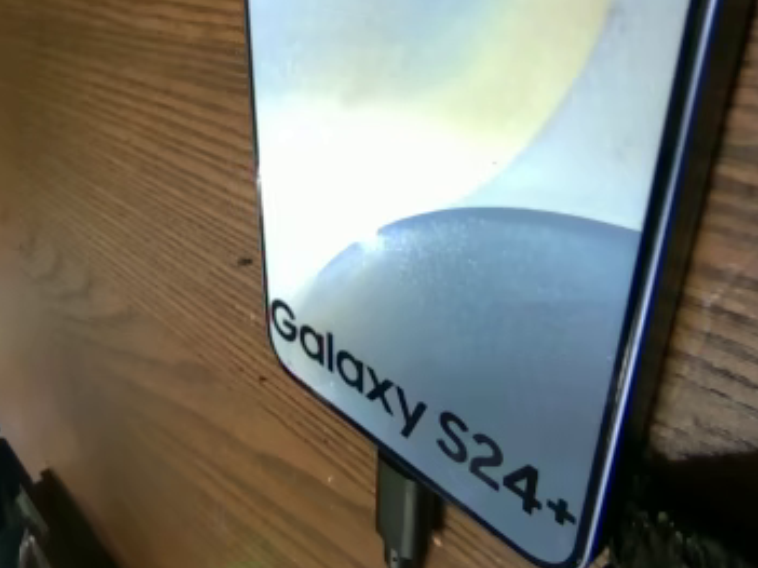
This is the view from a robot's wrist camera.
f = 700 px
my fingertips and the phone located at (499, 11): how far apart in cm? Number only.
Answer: 6.9
